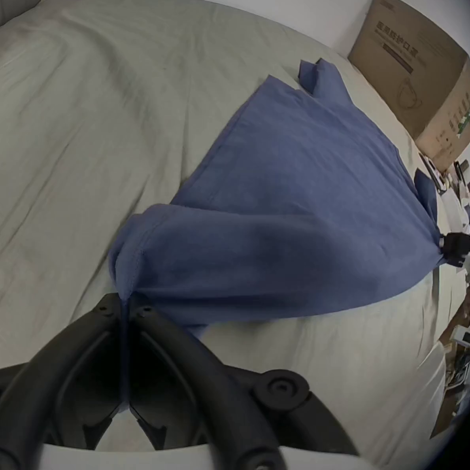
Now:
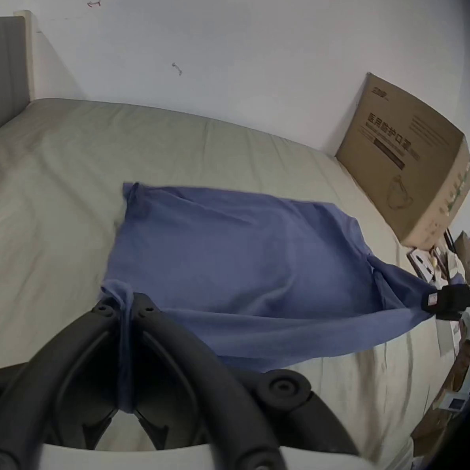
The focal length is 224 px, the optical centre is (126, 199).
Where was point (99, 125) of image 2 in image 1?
[111, 2]
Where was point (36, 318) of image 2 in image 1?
[65, 88]
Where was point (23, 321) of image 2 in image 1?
[52, 92]
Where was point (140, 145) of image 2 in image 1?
[152, 10]
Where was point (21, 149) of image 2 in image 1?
[40, 19]
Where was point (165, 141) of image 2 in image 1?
[176, 9]
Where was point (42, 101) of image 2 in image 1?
out of view
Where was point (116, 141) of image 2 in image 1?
[130, 8]
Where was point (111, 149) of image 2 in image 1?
[125, 11]
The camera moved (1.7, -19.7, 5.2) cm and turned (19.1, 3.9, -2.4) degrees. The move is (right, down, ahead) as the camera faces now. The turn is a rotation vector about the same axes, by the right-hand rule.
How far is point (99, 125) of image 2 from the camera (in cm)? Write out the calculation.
Match in image 1: (111, 2)
Lens distortion: too large to triangulate
Depth ≈ 64.3 cm
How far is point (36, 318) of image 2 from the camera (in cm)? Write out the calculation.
Match in image 1: (65, 88)
Lens distortion: too large to triangulate
Depth ≈ 23.1 cm
